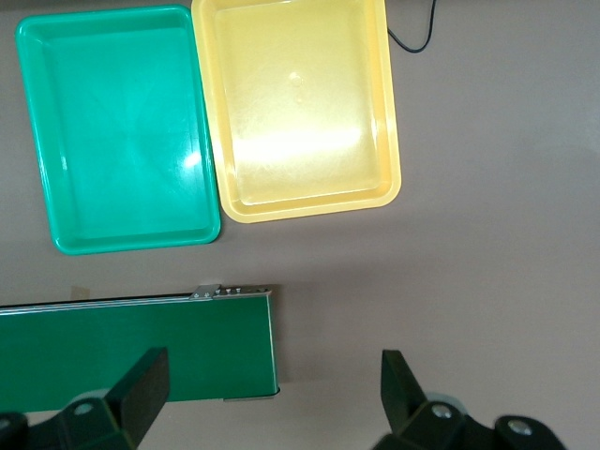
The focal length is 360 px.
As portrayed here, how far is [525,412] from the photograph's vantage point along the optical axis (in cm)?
60.7

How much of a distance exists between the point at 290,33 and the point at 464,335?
1.778 feet

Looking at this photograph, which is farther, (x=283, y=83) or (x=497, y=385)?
(x=497, y=385)

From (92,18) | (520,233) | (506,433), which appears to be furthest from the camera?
(520,233)

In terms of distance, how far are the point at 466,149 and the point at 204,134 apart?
393mm

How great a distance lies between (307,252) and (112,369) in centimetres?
33.0

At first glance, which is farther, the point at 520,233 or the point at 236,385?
the point at 520,233

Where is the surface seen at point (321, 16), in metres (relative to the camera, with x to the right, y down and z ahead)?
(0.027, -0.304, 0.521)

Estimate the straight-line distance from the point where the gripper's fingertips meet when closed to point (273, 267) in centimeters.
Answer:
40.7

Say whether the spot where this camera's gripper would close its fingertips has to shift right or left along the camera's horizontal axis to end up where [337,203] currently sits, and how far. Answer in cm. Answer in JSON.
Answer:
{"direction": "right", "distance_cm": 6.2}

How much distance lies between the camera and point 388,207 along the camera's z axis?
0.560 meters

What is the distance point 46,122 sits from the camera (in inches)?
20.70

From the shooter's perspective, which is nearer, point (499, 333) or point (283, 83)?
point (283, 83)

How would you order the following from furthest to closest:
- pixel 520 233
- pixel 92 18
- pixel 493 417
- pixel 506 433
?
pixel 493 417
pixel 520 233
pixel 92 18
pixel 506 433

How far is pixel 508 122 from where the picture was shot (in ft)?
1.794

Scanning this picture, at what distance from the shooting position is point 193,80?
20.83 inches

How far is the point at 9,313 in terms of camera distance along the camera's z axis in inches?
19.82

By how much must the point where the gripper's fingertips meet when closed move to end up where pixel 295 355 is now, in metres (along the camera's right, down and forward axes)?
(0.000, 0.150, 0.424)

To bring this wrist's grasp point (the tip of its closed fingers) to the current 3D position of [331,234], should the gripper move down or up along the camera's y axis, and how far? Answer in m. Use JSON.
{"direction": "up", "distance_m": 0.047}

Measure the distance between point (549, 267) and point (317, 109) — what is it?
0.447 meters

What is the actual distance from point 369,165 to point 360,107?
0.087 m

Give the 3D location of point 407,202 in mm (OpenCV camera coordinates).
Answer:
(162, -38, 559)

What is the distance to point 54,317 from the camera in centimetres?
50.3

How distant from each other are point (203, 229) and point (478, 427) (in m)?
0.496

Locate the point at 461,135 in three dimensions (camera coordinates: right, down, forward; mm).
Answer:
(242, -139, 548)

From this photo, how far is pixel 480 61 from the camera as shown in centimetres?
53.5

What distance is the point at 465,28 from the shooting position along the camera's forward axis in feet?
1.737
